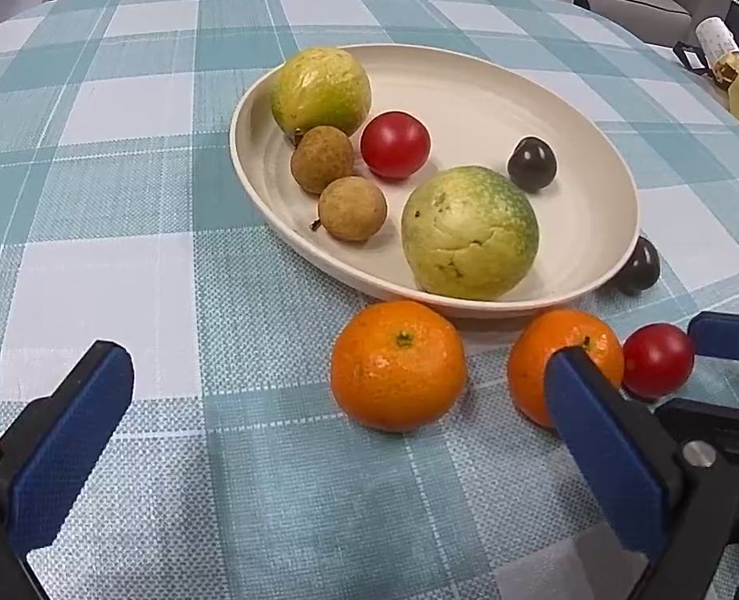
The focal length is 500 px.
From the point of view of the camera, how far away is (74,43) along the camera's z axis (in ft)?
0.945

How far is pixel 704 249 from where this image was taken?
23.8 centimetres

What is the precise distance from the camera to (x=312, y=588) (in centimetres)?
12.3

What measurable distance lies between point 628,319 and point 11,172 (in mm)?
306

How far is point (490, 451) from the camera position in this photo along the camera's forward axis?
0.157 metres

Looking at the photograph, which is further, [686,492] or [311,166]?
[311,166]

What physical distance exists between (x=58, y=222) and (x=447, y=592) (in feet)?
0.678

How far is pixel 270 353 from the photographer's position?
16.8 cm

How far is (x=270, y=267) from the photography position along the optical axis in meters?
0.191

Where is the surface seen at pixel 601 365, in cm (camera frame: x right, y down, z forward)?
(7.3, 2.3, 14.4)

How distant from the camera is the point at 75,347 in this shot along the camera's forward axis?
6.05 inches

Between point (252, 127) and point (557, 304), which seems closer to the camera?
point (557, 304)

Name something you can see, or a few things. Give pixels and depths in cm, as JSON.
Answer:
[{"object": "grey sofa", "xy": [632, 9], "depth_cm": 104.5}, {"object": "cream plate", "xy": [512, 102], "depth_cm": 27.3}, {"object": "blue checked cloth", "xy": [111, 182], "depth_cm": 20.5}, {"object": "red tomato", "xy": [659, 361], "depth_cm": 15.7}, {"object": "dark plum", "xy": [530, 164], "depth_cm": 22.2}]

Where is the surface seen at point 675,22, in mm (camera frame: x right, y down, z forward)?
(962, -782, 1117)

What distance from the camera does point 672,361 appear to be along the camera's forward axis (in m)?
0.156

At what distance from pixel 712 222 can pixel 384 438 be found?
24.9 cm

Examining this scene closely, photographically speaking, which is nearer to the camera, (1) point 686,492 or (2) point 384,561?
(1) point 686,492

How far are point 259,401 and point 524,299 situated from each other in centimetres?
10.9
